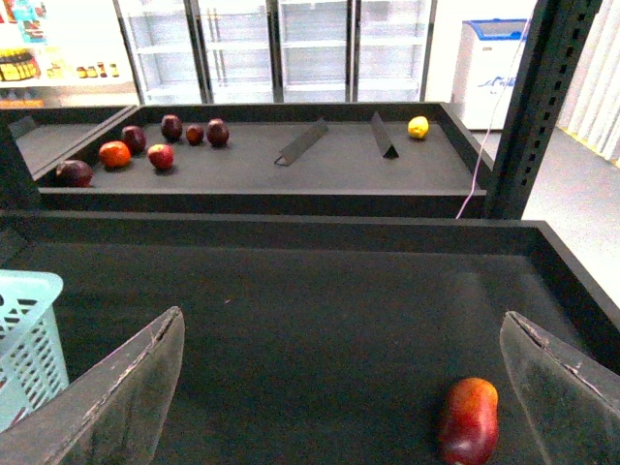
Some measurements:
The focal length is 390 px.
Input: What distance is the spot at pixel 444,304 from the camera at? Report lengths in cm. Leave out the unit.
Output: 67.1
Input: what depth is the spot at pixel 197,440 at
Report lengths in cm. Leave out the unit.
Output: 47.5
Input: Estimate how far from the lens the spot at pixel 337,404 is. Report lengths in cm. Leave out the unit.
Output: 51.4
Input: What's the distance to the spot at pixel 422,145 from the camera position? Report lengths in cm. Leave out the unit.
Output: 125.6
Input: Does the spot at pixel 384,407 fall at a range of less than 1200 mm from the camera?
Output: Yes.
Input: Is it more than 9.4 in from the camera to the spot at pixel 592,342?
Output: Yes.
